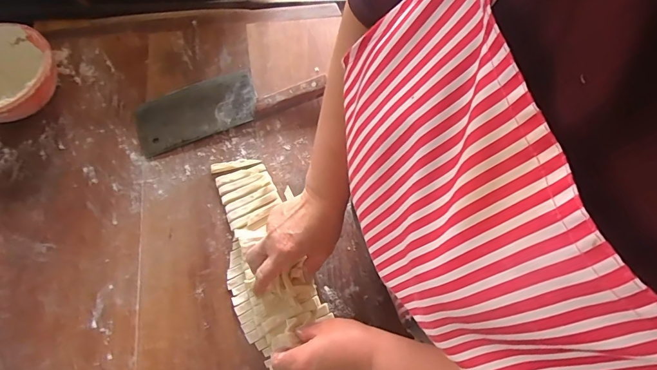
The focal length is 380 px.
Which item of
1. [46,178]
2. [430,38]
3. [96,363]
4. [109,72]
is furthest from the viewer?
[109,72]

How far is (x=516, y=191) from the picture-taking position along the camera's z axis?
6.58 inches

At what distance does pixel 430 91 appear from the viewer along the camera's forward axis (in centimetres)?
20.1

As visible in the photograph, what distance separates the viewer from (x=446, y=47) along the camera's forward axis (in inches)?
7.67

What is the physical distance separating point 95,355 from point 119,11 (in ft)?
1.904

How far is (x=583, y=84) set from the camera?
0.149 meters

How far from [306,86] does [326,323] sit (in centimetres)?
33.1

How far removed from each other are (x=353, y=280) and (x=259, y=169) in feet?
0.651

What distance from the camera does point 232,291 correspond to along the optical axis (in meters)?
0.475

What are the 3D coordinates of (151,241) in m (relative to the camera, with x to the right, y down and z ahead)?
(-0.235, 0.075, 0.503)

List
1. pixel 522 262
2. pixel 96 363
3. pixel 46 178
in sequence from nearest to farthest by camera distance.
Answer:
1. pixel 522 262
2. pixel 96 363
3. pixel 46 178

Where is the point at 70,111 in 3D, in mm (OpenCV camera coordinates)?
(-401, -115, 588)

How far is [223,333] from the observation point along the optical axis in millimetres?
457

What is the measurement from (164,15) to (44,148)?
0.980 ft

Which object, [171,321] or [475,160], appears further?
[171,321]

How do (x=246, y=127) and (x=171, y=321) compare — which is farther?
(x=246, y=127)

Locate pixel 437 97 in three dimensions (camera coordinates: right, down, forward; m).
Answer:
(0.057, -0.046, 0.199)

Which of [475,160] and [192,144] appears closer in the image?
[475,160]

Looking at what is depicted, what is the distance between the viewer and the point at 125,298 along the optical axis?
1.567ft

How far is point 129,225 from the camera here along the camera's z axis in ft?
1.679

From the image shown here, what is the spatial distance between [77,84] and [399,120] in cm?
60.3

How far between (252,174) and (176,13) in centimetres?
36.4

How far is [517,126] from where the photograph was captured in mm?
163
